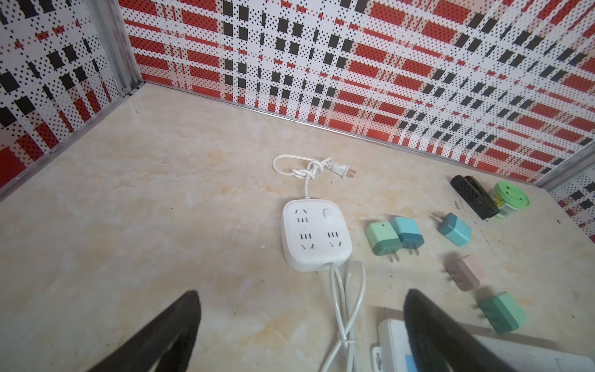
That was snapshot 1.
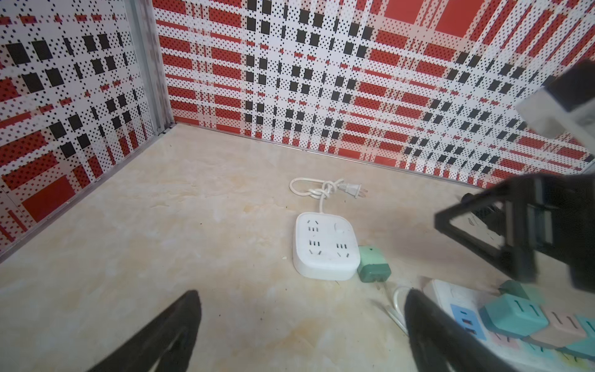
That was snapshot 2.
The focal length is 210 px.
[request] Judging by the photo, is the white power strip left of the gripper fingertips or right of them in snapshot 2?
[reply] right
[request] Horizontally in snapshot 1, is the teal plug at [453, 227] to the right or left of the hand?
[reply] right
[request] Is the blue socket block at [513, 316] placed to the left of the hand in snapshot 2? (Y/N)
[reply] N
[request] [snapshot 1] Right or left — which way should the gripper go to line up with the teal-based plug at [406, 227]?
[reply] right
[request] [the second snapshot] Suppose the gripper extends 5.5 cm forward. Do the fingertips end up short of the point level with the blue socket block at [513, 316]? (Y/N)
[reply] Y
